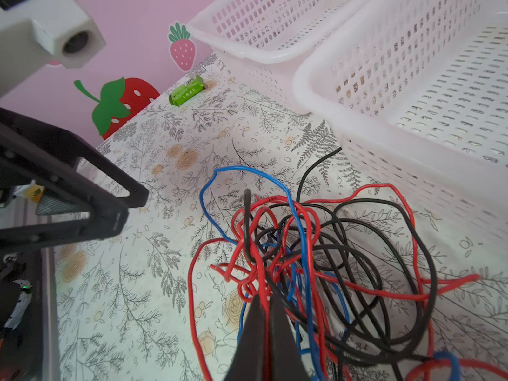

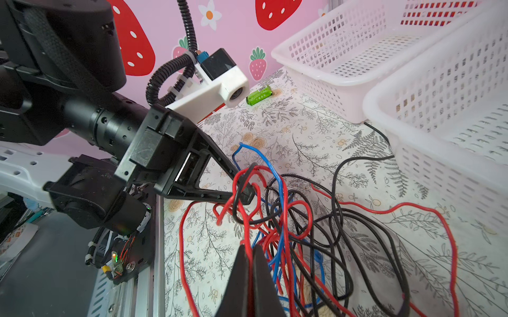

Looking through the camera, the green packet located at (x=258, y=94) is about 491 mm away.
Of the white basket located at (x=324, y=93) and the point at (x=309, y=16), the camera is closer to the white basket located at (x=324, y=93).
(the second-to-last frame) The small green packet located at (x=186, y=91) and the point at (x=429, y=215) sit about 432 mm from each other.
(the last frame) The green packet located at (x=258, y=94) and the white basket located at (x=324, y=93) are 216 mm apart.
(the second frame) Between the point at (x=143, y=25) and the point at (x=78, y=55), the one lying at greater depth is the point at (x=143, y=25).
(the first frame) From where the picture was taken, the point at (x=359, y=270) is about 175 mm away.
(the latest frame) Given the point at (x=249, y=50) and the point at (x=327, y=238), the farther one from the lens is the point at (x=249, y=50).
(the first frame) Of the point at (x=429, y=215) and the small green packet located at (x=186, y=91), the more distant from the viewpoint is the small green packet located at (x=186, y=91).
